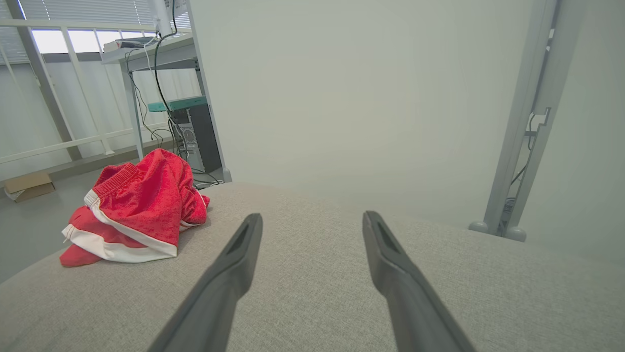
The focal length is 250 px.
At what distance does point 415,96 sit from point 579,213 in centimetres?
39.7

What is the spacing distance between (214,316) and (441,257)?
0.932 feet

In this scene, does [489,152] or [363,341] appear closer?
[363,341]

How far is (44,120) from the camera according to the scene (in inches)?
68.83

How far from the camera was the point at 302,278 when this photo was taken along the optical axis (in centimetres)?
25.7

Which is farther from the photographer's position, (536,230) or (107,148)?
(107,148)

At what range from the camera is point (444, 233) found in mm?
335

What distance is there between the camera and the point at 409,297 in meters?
0.065

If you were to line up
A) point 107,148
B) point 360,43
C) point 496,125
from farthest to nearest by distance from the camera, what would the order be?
point 107,148 > point 360,43 > point 496,125

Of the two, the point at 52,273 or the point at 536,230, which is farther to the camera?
the point at 536,230

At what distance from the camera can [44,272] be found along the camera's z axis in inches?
12.56

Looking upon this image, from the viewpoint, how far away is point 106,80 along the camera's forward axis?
206.3 centimetres

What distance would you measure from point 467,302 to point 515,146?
0.430 metres

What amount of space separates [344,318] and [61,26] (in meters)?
2.663

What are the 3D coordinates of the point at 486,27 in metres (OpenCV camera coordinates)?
(0.321, -0.274, 0.475)

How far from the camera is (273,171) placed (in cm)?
91.0

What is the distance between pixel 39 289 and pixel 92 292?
9.5 centimetres

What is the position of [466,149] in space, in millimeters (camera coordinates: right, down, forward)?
(334, -57, 549)

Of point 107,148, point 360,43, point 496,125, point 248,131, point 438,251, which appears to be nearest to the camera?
point 438,251

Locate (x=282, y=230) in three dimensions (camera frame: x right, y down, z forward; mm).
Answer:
(-43, 78, 351)

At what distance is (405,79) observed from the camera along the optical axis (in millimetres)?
579

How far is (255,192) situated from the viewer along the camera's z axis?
1.689 ft

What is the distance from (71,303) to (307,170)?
63.7 centimetres
